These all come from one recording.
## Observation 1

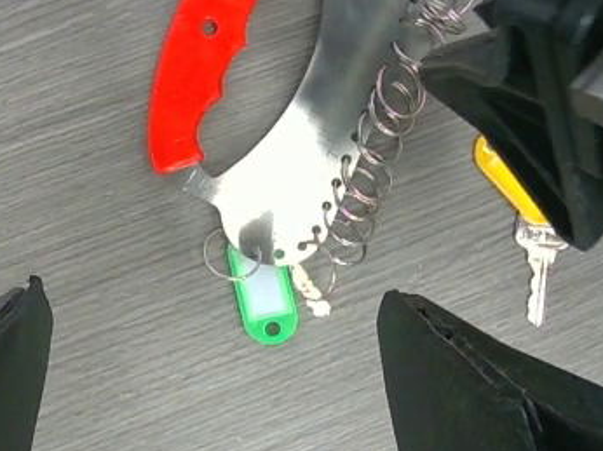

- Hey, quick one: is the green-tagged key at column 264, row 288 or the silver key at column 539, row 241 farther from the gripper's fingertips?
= silver key
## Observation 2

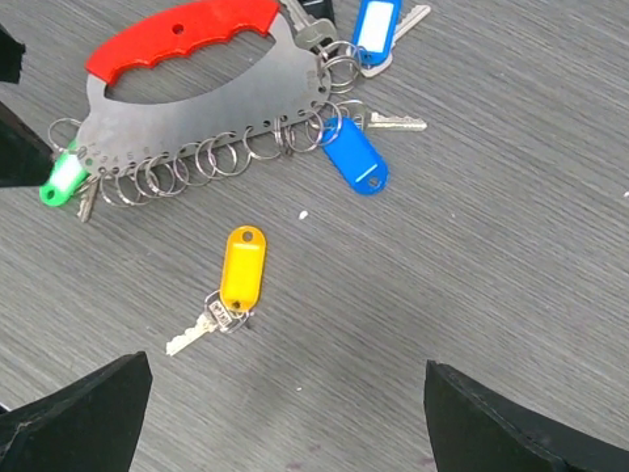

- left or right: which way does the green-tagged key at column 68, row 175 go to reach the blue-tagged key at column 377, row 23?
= right
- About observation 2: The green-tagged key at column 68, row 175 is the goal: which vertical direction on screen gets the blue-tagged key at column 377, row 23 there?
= down
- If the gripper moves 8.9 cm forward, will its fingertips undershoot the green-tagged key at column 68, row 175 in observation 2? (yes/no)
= yes
